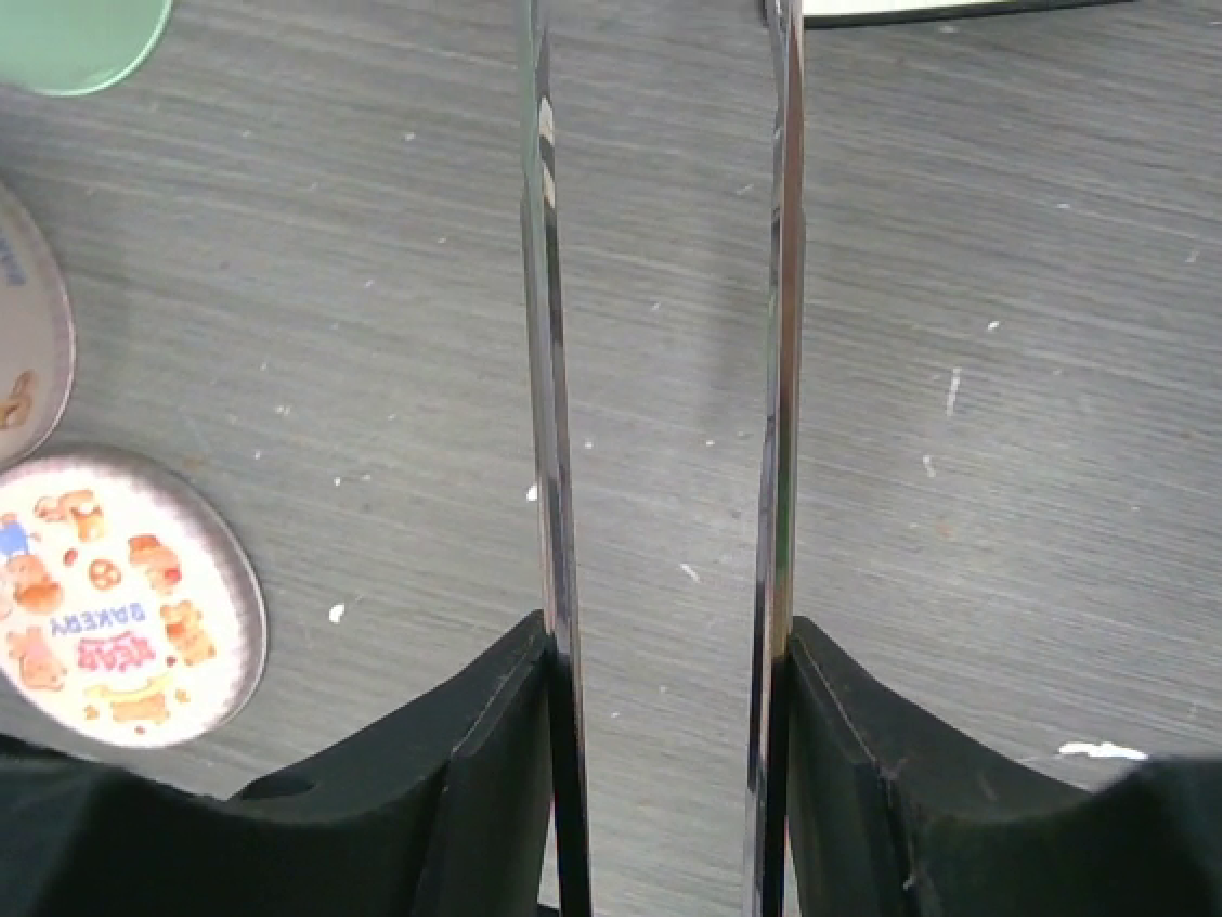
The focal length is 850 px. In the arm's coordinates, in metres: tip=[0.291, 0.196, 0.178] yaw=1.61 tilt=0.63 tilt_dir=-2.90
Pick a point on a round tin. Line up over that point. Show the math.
Round tin: pixel (133, 605)
Going straight down, the gripper lands at: (743, 464)
Gap right in the image ≈ -0.252 m
Gap up in the image ≈ -0.064 m
Image right, in the arm's axes = (cos(yaw), sin(yaw)) = (cos(1.61), sin(1.61)) = (-0.039, 0.999)
Image up, in the arm's axes = (-sin(yaw), cos(yaw)) = (-0.999, -0.039)
Move = gap right × image right + gap up × image up = -0.252 × (-0.039, 0.999) + (-0.064) × (-0.999, -0.039) = (0.074, -0.249) m
Target = tip + move = (0.291, 0.196) + (0.074, -0.249) = (0.365, -0.053) m
Distance to move = √(0.074² + (-0.249)²) = 0.260 m
Lined up already (within 0.02 m)? 0.260 ≥ 0.02, so no
